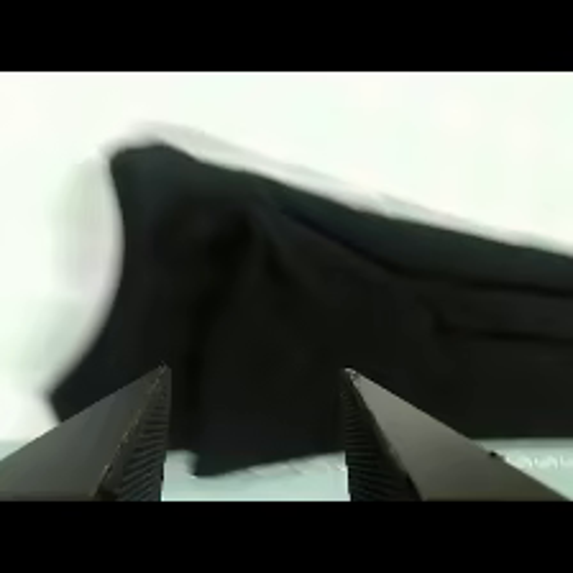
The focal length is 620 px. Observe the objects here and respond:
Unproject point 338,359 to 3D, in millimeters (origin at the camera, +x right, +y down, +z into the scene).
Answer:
(49, 43, 419)

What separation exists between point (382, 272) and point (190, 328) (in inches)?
5.81

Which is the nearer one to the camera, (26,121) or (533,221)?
(26,121)

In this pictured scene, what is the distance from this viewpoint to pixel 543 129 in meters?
0.513

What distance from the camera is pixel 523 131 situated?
19.74 inches

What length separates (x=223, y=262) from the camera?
378 millimetres

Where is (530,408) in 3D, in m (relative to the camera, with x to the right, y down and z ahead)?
(0.218, 0.092, 0.507)

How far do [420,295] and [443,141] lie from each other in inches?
4.64

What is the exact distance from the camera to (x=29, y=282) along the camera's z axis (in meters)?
0.329

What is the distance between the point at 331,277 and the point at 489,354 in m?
0.162

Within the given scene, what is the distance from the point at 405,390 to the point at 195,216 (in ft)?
0.656

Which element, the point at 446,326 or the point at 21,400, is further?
the point at 446,326

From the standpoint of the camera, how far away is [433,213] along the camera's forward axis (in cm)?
45.7

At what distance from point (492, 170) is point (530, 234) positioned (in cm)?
6.6

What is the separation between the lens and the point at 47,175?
13.06 inches

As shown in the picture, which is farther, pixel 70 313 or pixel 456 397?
pixel 456 397

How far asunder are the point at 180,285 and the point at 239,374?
0.221ft

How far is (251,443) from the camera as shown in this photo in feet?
1.280

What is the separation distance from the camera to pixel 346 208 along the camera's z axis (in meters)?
0.420

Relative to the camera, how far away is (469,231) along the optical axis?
0.474 metres

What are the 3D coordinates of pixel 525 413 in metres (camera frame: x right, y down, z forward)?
(0.212, 0.096, 0.505)
